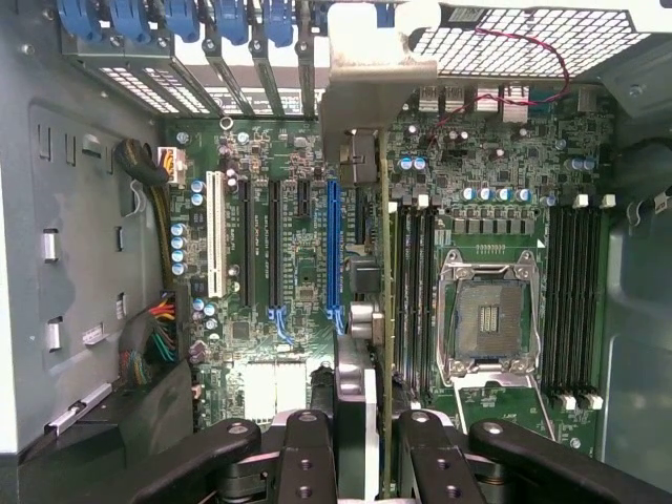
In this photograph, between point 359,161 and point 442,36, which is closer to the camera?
point 359,161

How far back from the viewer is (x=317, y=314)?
300mm

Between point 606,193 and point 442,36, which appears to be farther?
point 606,193

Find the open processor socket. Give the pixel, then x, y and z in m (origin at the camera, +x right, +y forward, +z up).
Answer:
[488, 314], at (0.114, 0.305, -0.043)

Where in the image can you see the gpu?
(384, 314)

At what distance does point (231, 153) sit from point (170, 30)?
116mm

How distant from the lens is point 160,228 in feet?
0.943

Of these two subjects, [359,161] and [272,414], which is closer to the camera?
[359,161]

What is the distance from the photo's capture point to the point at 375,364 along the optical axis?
0.129 metres

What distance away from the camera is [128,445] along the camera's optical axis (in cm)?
19.1

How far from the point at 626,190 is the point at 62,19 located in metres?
0.342

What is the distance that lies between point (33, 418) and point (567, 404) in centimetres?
32.0

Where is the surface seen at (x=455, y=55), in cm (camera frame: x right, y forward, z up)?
(6.6, 22.4, 11.0)

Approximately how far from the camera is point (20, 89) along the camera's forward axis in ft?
0.511

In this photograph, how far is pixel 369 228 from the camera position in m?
0.291

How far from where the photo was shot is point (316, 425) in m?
0.102

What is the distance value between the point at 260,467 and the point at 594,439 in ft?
1.075

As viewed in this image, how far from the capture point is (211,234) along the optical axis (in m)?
0.279

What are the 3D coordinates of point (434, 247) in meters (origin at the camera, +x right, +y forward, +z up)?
(0.072, 0.300, 0.007)
